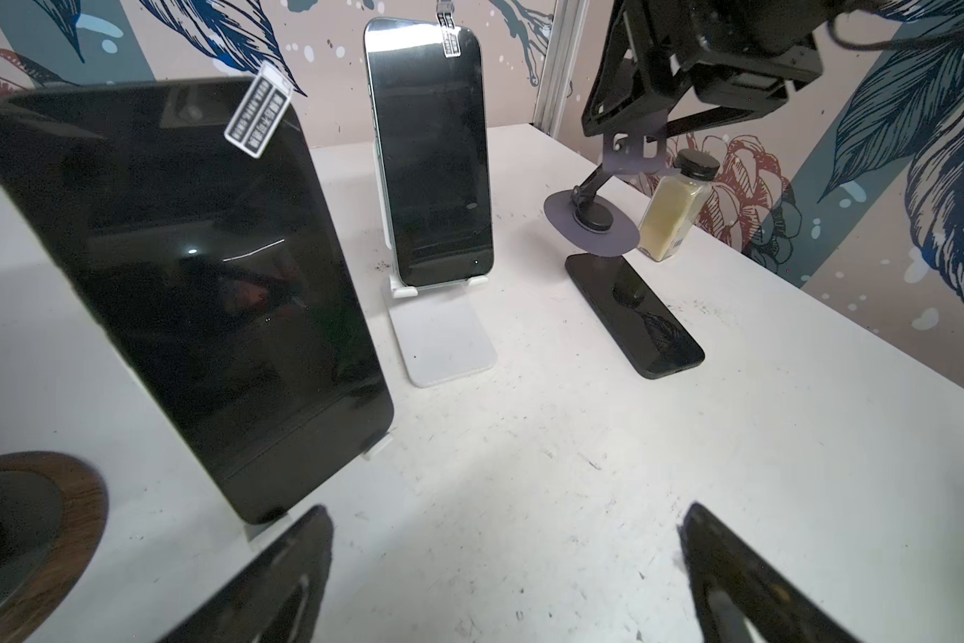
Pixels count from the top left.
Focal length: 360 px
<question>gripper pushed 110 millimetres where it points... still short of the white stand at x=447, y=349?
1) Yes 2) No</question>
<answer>1</answer>
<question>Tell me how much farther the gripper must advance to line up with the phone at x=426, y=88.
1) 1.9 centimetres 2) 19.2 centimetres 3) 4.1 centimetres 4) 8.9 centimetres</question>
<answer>2</answer>
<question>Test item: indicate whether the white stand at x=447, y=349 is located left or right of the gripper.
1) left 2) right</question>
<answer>1</answer>
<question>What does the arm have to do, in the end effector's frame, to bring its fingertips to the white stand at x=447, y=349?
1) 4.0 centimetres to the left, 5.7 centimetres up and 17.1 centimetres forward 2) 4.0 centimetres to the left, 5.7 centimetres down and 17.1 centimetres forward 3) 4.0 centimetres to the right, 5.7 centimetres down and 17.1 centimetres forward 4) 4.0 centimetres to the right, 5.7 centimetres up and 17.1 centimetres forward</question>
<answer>2</answer>
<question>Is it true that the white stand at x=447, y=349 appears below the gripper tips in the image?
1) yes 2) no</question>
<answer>2</answer>
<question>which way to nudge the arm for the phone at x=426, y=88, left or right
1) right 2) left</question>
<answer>2</answer>
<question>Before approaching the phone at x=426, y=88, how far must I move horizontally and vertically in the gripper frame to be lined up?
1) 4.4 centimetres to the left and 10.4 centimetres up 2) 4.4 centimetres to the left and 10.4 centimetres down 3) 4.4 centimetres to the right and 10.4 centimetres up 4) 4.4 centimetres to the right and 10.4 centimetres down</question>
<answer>1</answer>
